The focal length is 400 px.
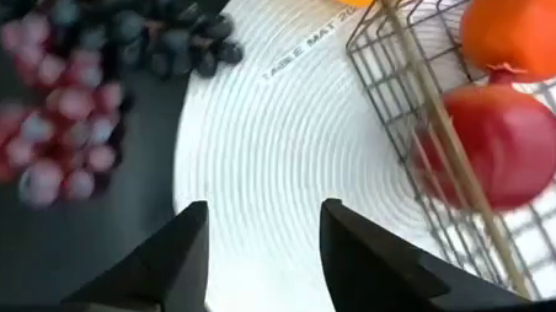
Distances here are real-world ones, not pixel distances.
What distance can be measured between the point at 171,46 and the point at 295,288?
0.181 meters

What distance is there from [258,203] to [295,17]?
13.4 cm

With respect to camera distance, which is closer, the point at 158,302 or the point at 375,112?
the point at 158,302

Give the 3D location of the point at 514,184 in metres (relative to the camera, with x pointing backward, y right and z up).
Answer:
(-0.233, 0.129, -0.016)

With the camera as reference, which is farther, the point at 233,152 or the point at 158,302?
the point at 233,152

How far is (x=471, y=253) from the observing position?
303mm

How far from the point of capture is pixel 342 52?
0.292 meters

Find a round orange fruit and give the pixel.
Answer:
(529,20)

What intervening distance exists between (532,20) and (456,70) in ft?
0.209

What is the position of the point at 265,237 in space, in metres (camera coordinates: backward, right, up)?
(-0.277, -0.009, -0.056)

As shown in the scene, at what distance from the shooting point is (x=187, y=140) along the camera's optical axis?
0.270 metres

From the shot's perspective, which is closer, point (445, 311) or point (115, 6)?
point (445, 311)

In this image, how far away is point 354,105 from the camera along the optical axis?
0.292m

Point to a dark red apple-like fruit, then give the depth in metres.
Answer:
(502, 145), 0.230 metres

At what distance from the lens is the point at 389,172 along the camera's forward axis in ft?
0.966

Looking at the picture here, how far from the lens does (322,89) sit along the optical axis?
288 mm

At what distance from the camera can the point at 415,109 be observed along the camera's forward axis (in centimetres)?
29.9

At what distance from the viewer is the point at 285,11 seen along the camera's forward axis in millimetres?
286

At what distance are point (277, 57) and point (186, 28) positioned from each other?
0.070 m
